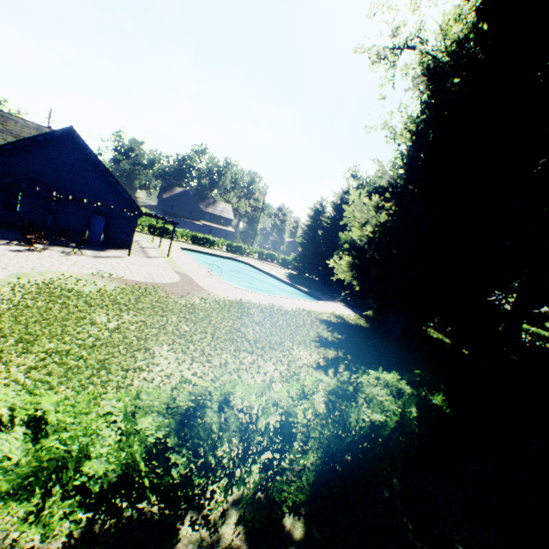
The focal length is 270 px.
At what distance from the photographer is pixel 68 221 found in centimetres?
2045

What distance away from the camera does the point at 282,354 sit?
395 inches

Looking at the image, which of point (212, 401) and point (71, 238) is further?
point (71, 238)

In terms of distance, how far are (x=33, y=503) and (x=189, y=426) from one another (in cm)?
237

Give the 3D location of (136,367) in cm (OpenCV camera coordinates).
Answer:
(-341, 230, 680)

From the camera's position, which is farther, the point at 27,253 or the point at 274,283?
the point at 274,283

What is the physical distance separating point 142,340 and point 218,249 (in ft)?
130

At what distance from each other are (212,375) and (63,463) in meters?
5.24

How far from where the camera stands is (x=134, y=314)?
32.8 feet

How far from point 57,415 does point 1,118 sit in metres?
28.4

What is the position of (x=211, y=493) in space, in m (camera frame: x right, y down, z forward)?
(-0.74, 2.58, 3.23)

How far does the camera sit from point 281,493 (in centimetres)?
368

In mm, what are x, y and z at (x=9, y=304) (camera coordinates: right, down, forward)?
(-7934, 884, 8203)

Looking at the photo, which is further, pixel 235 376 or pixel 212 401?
pixel 235 376

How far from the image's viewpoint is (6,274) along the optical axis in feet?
34.3

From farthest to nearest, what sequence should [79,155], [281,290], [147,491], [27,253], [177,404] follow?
1. [281,290]
2. [79,155]
3. [27,253]
4. [177,404]
5. [147,491]

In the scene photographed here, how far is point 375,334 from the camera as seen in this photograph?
56.4 feet

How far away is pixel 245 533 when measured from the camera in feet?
12.4

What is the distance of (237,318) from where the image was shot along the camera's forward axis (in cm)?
1283

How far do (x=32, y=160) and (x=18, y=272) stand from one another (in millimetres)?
12420

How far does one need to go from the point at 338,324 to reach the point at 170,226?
33214 millimetres

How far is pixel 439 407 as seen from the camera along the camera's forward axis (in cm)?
598

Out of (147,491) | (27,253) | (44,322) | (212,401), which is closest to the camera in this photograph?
(147,491)
